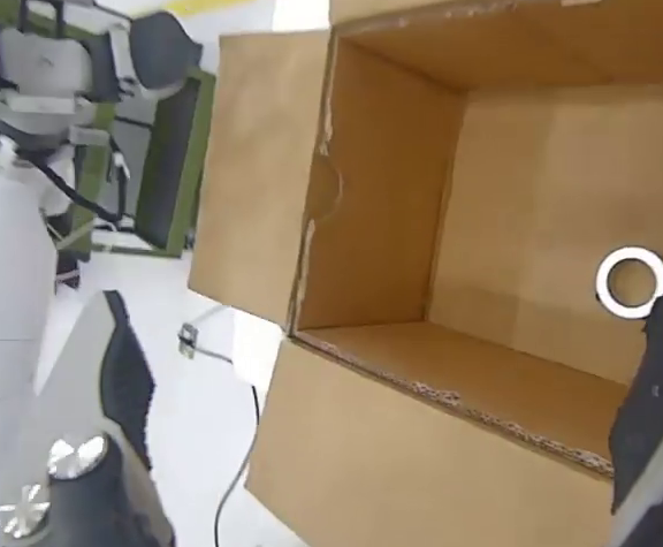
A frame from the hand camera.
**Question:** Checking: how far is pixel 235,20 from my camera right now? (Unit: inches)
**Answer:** 79.5 in.

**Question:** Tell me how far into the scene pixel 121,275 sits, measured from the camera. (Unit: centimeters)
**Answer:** 257.3 cm.

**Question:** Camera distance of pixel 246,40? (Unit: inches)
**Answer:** 17.8 in.

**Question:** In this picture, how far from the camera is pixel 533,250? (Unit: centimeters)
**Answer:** 43.6 cm.

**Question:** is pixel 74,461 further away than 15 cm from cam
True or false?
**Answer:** False.

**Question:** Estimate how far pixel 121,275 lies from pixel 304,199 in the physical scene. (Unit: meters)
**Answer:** 2.349 m.

